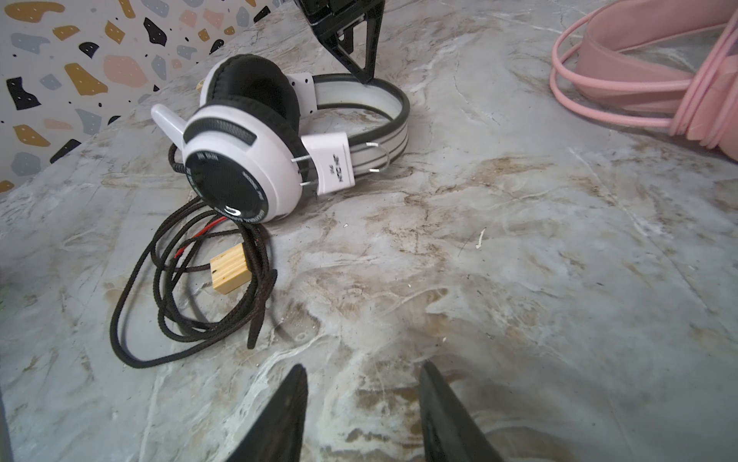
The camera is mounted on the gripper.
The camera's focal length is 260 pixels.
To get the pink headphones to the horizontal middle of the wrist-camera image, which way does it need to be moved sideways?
left
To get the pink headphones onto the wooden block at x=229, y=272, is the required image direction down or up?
down
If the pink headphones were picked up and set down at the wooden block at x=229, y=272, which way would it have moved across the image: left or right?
left
